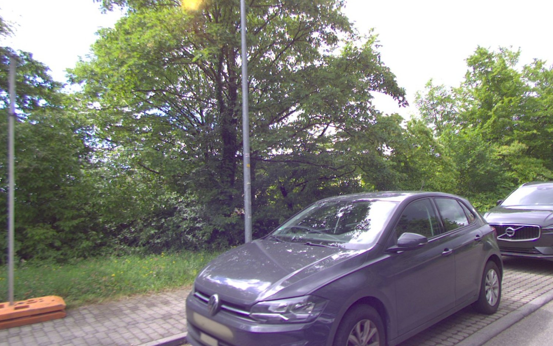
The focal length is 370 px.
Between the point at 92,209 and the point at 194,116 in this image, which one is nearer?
the point at 92,209

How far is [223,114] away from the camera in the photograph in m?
9.98

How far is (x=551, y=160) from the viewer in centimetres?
1995

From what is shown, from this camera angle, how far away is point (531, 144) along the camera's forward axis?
2172 centimetres

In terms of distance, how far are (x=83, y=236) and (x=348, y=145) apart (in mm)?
7617

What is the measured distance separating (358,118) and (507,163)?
16.8 m

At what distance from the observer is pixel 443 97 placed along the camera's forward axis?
831 inches

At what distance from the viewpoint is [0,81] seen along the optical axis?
12.2 m

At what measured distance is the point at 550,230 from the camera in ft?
20.2

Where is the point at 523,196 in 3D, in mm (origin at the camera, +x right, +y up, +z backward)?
(5892, -540, -8632)

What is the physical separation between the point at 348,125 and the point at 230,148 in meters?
4.60

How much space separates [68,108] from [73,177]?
4.46 meters

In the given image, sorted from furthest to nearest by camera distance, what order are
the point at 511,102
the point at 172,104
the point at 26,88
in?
the point at 511,102
the point at 172,104
the point at 26,88

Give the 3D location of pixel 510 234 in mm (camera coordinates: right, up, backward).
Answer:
(4256, -1082, -6570)

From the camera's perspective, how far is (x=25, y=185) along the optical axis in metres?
7.91

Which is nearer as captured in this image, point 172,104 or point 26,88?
point 26,88

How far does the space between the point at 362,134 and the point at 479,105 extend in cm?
1678

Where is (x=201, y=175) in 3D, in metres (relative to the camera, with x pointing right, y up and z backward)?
(-2.10, -0.07, -10.26)

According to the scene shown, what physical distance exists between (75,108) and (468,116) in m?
20.9

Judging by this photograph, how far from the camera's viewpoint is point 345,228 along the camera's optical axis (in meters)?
4.79

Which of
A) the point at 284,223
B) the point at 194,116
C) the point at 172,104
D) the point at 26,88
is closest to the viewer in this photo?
the point at 284,223

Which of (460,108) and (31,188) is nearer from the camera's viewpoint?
(31,188)

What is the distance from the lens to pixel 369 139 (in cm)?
852
